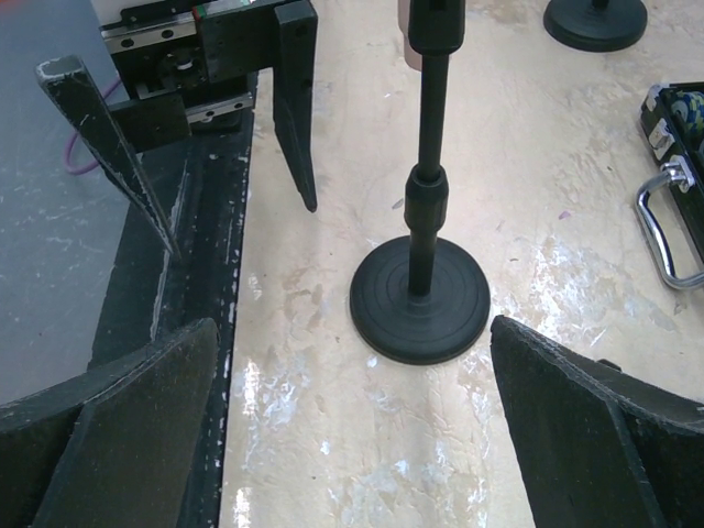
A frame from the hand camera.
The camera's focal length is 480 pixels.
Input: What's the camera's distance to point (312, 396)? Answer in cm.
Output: Maybe 34.9 centimeters.
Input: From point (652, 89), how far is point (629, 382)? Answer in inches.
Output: Close to 17.6 inches.
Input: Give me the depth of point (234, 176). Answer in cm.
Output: Roughly 46.4 centimeters from the viewpoint.
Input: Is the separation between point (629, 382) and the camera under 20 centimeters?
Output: Yes
